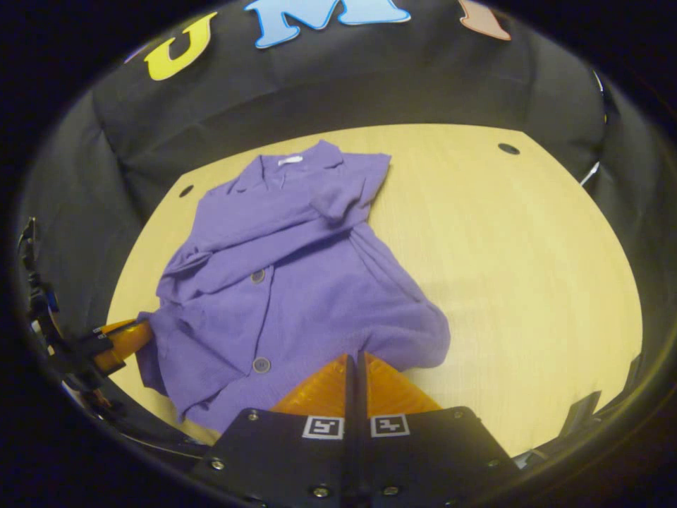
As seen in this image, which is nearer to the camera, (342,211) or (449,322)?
(449,322)

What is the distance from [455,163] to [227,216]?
1.464 feet

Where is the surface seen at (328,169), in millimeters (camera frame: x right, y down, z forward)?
(-19, -177, 392)

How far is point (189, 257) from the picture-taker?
0.31 metres

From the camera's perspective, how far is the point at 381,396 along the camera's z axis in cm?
8.6

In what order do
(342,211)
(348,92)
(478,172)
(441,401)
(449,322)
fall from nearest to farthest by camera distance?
(441,401), (449,322), (342,211), (478,172), (348,92)

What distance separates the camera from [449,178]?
333 mm

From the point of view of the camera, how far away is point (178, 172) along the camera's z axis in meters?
0.66

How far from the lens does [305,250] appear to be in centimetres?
29.1

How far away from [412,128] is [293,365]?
0.60 metres

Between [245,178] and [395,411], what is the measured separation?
1.732ft

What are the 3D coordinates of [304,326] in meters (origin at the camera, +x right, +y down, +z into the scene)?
(-0.038, 0.087, 0.229)

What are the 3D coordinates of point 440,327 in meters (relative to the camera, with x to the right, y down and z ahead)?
(0.099, 0.082, 0.194)

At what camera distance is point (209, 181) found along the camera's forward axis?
0.55m

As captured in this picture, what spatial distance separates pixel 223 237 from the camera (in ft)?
0.99

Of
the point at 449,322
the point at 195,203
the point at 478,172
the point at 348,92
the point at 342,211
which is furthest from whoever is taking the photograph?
the point at 195,203

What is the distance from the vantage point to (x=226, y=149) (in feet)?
1.93

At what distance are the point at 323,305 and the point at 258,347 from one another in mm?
95

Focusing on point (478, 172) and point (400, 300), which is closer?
point (400, 300)

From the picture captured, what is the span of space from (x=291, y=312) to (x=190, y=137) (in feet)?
2.39

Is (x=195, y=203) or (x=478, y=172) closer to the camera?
(x=478, y=172)

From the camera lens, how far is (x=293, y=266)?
28.1cm

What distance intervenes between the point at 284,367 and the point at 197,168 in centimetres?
81.0
